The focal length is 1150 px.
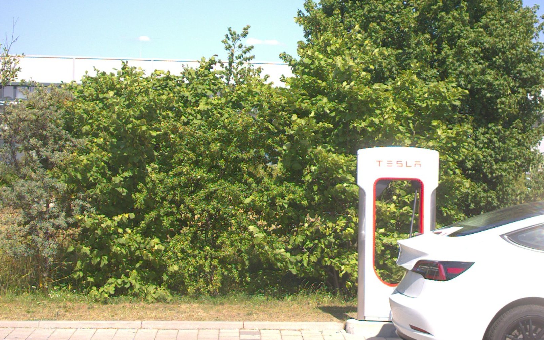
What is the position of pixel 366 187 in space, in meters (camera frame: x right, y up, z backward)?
(0.92, -0.17, -11.23)

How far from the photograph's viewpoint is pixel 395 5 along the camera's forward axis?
16093 millimetres

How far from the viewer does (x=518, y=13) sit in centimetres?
1712

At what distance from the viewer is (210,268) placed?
1357 centimetres

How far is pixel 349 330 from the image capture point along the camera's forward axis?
37.3ft

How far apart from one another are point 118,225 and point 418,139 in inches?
138

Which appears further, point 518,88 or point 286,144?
point 518,88

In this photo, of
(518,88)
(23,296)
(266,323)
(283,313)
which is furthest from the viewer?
(518,88)

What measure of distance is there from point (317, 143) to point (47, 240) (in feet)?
10.8

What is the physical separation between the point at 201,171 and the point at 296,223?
128 centimetres

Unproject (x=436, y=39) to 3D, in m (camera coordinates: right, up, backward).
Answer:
(2.21, 1.75, -15.45)

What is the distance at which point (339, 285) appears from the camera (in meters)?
14.2

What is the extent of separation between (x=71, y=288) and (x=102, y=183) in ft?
5.20

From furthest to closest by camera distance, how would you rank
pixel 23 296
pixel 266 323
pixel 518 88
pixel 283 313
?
pixel 518 88
pixel 23 296
pixel 283 313
pixel 266 323

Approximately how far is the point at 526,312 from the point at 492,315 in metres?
0.26

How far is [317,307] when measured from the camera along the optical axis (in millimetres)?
13110

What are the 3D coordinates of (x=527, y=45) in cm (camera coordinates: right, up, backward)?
(348, 169, -1569)

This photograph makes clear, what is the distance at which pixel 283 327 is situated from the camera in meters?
11.4

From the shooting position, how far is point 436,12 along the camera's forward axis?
15.8 m

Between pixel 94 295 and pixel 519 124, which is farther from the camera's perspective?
pixel 519 124

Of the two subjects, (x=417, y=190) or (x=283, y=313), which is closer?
(x=283, y=313)

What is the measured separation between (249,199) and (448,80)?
390cm

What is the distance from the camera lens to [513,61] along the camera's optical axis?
51.7ft
